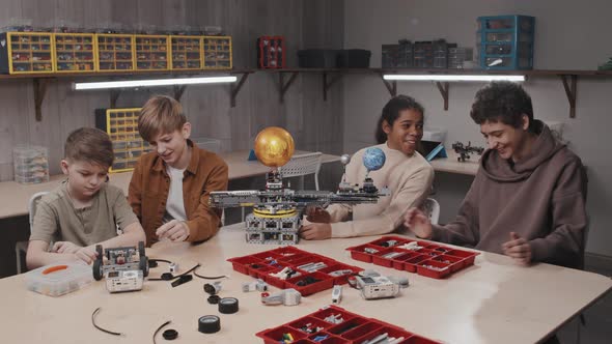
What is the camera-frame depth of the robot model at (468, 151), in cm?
494.1
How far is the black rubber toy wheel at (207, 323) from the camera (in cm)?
165.0
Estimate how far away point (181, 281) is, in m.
2.043
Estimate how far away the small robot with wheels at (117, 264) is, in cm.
204.3
